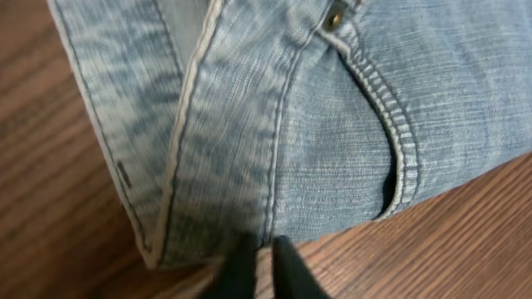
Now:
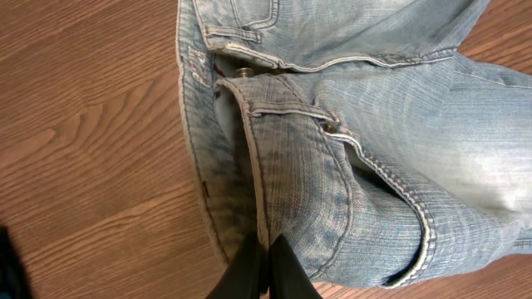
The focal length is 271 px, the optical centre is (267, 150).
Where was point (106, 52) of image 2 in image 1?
out of view
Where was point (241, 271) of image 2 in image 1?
on the gripper
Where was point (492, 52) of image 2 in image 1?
out of view
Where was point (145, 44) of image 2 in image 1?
out of view
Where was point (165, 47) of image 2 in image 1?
out of view
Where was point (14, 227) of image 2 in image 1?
out of view
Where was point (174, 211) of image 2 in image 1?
out of view
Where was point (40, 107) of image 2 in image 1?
out of view
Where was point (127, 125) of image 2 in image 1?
out of view
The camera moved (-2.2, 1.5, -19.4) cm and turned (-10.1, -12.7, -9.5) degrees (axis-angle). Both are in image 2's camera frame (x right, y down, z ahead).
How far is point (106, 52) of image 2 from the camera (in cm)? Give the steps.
Same point in image 1: out of view, so can't triangulate
Depth: about 30.0 cm
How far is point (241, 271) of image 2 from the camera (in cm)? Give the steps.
Same point in image 1: it moves with the camera, so can't triangulate
Depth: about 6.5 cm
